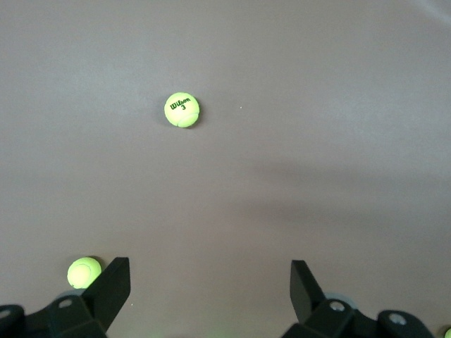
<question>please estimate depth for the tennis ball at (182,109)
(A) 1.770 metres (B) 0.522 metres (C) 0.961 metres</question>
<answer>(B) 0.522 metres</answer>
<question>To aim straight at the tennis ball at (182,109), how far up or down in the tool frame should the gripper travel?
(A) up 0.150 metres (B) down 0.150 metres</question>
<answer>(A) up 0.150 metres</answer>
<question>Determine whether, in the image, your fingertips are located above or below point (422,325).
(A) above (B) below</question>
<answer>(A) above</answer>
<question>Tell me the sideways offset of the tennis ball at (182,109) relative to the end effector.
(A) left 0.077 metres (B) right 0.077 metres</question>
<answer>(A) left 0.077 metres</answer>
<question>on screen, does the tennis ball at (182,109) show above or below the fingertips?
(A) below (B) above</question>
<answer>(B) above</answer>
